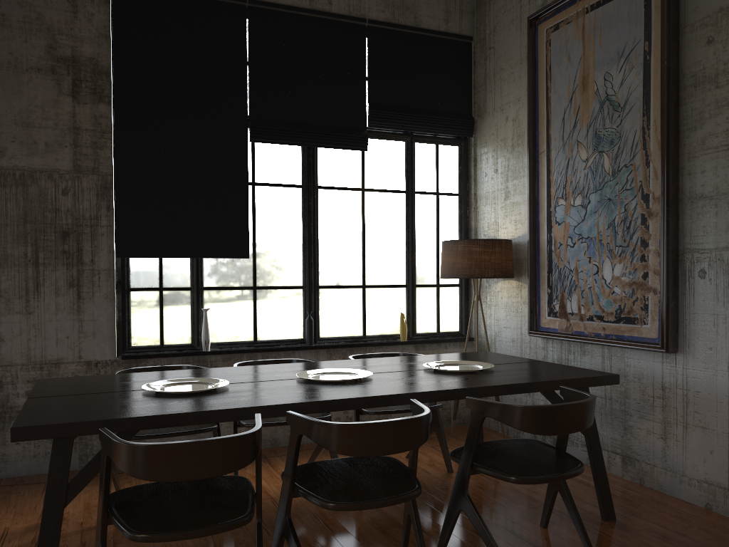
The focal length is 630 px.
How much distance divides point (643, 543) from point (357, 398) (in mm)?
2075

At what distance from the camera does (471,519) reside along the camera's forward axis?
3634 millimetres

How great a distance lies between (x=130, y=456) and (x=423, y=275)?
479 centimetres

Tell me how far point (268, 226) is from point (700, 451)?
425 cm

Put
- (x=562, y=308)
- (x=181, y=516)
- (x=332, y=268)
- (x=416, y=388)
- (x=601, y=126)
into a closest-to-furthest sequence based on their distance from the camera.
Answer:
1. (x=181, y=516)
2. (x=416, y=388)
3. (x=601, y=126)
4. (x=562, y=308)
5. (x=332, y=268)

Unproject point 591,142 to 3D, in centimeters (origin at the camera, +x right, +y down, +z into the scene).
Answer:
(196, -130, 545)

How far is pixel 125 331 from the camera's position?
19.1 ft

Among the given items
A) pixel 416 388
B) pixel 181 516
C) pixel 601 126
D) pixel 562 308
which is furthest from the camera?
pixel 562 308

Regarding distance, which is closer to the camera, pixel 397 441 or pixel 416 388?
pixel 397 441

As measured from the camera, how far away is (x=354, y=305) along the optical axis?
6.74m

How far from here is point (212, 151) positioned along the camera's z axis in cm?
604

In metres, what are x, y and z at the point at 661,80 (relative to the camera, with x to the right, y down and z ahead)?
(2.20, -1.58, 4.68)

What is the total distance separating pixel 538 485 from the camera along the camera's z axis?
509 cm

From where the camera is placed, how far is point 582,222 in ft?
18.2

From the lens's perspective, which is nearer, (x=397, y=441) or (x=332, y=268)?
(x=397, y=441)

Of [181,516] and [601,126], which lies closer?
[181,516]

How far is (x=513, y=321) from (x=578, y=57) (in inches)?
103

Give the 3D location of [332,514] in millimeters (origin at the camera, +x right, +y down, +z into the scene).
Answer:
(-231, 1571, 4494)

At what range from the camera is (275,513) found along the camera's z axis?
14.9ft

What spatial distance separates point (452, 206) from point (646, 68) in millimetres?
2695

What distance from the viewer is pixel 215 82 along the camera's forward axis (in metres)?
6.04

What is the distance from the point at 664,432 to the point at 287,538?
10.3 ft

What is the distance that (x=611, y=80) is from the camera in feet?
17.2
